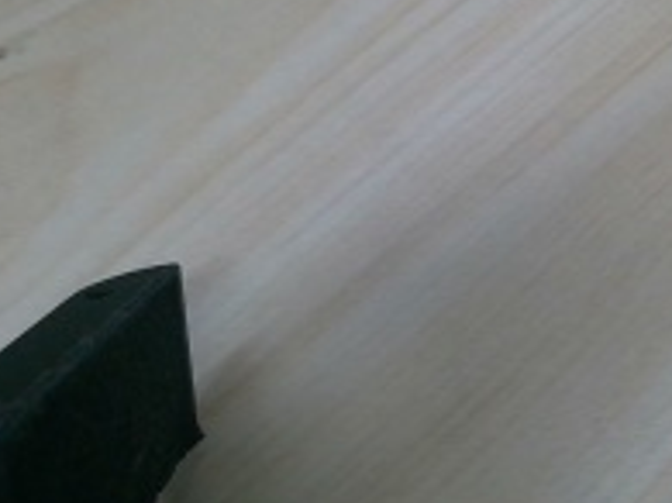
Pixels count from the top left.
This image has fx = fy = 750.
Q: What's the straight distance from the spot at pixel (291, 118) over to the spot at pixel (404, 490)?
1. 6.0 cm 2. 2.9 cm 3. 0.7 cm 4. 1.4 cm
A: 1. 6.0 cm
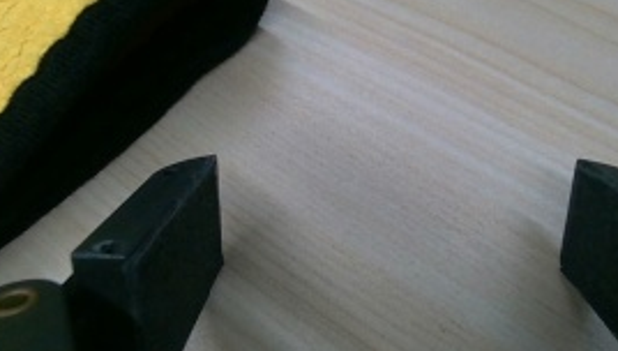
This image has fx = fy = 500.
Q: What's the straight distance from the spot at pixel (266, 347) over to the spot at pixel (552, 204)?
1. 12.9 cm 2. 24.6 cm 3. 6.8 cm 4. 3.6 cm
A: 3. 6.8 cm
